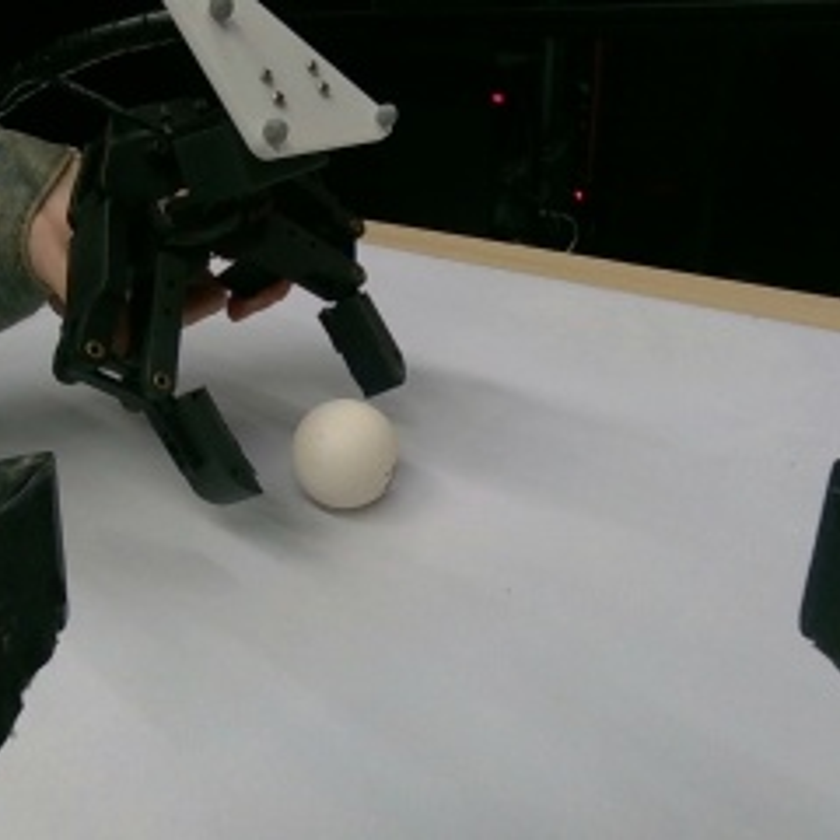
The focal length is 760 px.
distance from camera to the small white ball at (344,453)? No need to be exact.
0.27 meters
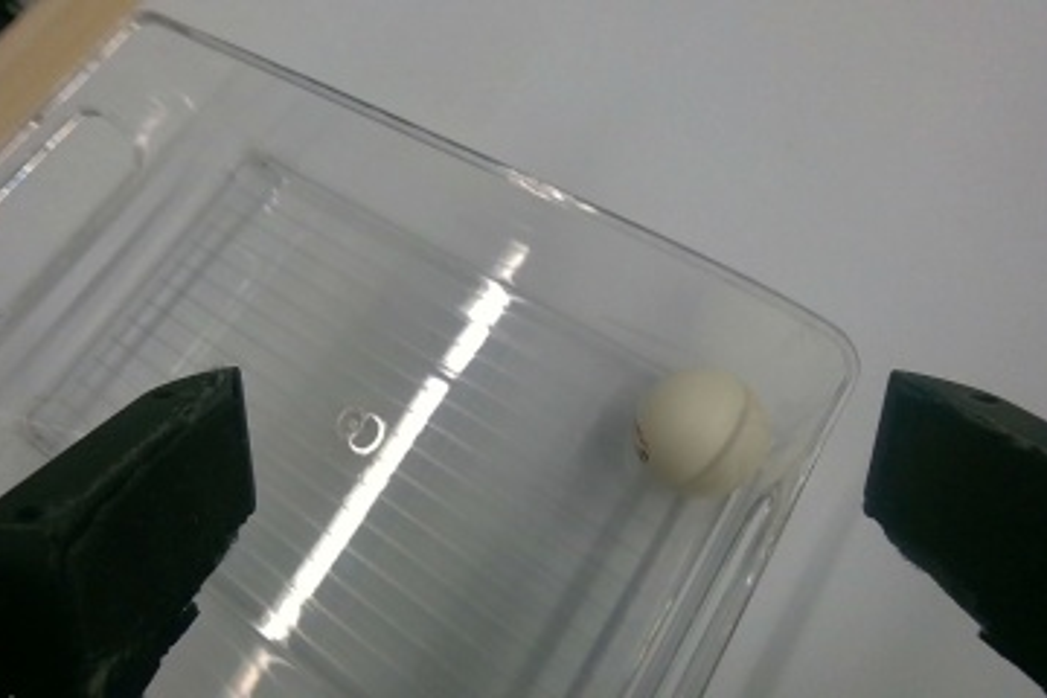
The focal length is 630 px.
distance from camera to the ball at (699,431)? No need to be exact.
0.18 meters
